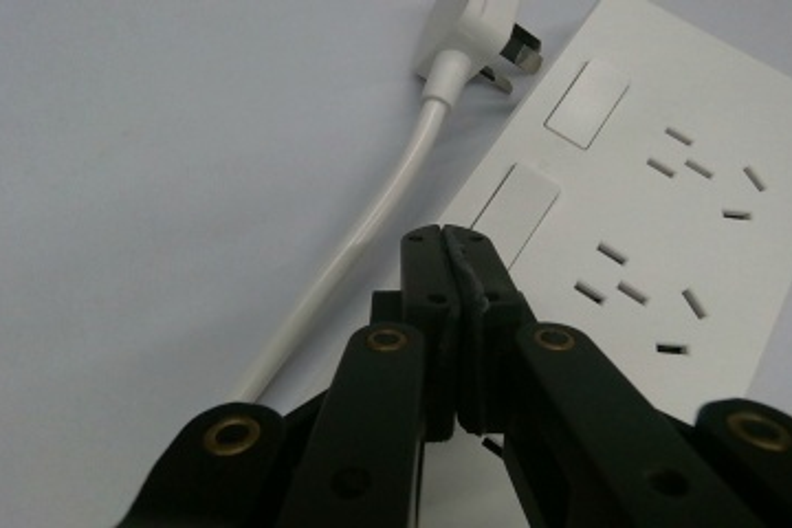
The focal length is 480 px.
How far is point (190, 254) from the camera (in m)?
0.142
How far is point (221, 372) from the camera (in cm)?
13.1
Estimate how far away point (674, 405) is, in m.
0.111
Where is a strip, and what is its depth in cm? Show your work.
Position in the image: (647, 207)
Opposite edges: (529, 95), (789, 284)
Apparent size = √((789 − 529)² + (284 − 95)²) = 321 px
Real size ≈ 8.5 cm
Depth = focal length × real size / apparent size = 480 × 8.5 / 321 = 12.7 cm
